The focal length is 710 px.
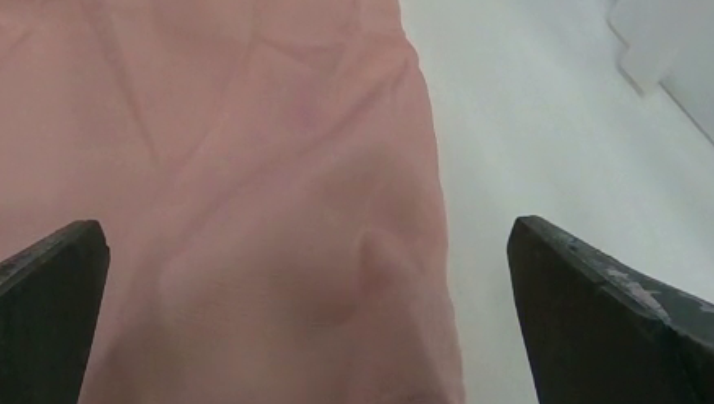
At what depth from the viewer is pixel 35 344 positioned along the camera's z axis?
10.9cm

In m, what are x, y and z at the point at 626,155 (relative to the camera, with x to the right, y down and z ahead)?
(0.085, -0.015, 0.228)

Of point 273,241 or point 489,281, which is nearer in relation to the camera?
point 273,241

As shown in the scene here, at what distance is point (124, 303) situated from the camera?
176 millimetres

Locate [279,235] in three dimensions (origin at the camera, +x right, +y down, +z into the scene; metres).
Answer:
(-0.021, 0.009, 0.185)

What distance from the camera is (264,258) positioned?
183mm

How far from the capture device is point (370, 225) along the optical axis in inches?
7.65

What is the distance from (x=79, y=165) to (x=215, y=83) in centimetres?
4.8

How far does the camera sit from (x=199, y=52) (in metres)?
0.21

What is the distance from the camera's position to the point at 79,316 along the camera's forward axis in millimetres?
129

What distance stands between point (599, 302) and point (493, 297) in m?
0.10

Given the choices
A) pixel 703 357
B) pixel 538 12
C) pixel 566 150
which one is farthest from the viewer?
pixel 538 12

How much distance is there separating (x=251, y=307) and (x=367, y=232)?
3.7 centimetres

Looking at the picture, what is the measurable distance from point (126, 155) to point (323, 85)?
6.3cm

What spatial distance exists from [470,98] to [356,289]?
0.275ft

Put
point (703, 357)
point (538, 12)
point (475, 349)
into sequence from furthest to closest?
point (538, 12), point (475, 349), point (703, 357)

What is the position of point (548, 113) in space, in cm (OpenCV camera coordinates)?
(6.2, -2.9, 23.3)

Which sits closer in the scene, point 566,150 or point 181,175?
point 181,175

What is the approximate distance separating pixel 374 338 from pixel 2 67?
147 millimetres

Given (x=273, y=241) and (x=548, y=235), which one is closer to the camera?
(x=548, y=235)

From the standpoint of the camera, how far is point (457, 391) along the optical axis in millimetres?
174

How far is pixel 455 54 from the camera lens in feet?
0.80

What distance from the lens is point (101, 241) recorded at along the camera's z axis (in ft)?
0.47
